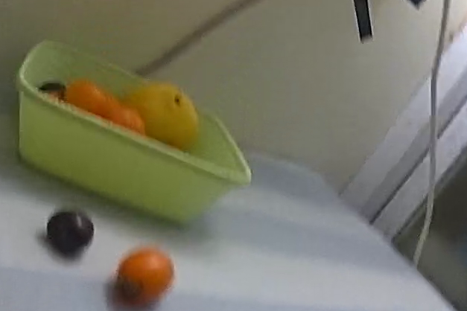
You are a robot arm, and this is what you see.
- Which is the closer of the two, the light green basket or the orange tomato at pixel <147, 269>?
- the orange tomato
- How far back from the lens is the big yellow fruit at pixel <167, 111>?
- about 437 mm
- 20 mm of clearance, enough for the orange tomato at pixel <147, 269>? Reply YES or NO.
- NO
